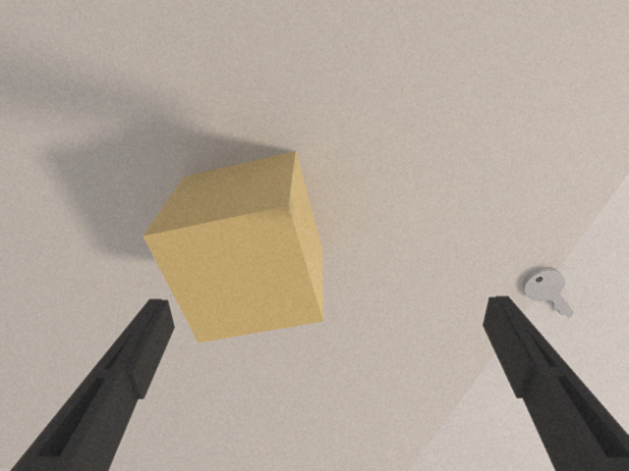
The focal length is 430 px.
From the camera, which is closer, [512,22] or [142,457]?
[512,22]

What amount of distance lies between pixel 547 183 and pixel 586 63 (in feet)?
0.191

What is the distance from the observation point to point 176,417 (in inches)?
12.61

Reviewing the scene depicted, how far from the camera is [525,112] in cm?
20.2

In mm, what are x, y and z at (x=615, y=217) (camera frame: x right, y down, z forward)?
(162, -10, 231)

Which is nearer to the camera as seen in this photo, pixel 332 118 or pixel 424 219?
pixel 332 118

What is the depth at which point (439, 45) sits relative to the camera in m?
0.187

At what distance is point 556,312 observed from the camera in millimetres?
265

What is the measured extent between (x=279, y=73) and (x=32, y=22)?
0.107m

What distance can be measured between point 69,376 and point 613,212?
13.93 inches

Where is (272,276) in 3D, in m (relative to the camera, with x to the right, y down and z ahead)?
(-0.017, 0.017, 0.179)

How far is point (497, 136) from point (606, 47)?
5.5 cm

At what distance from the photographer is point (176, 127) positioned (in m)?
0.207

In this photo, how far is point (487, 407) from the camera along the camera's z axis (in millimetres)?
312

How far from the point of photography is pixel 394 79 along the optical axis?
0.639ft

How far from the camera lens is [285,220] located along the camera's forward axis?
16.5cm

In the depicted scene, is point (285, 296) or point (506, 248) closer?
point (285, 296)

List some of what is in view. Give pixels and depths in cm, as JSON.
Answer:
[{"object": "key", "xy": [546, 288], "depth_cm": 25.0}, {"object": "cube", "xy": [241, 249], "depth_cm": 17.2}]
